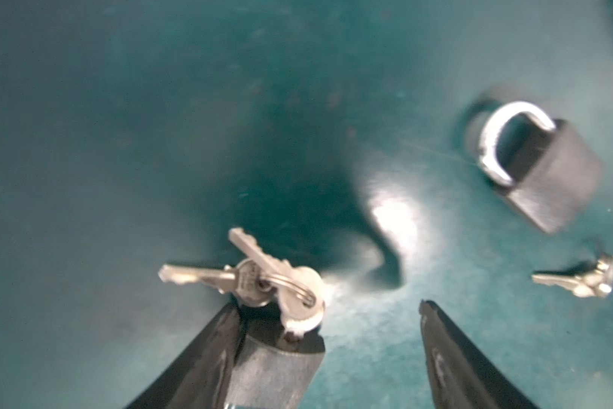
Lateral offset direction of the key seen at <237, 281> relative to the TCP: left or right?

Hmm, left.

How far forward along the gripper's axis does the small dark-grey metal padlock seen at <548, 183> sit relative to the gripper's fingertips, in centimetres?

Around 1.7 centimetres to go.

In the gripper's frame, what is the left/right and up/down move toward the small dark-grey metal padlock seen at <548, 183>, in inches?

To center the small dark-grey metal padlock seen at <548, 183> on the tool axis, the gripper moves 3.1 inches right and 1.7 inches up.

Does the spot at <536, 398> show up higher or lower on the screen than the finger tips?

The spot at <536, 398> is lower in the picture.

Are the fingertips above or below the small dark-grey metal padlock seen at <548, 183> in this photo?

The fingertips appear below the small dark-grey metal padlock seen at <548, 183> in the photo.

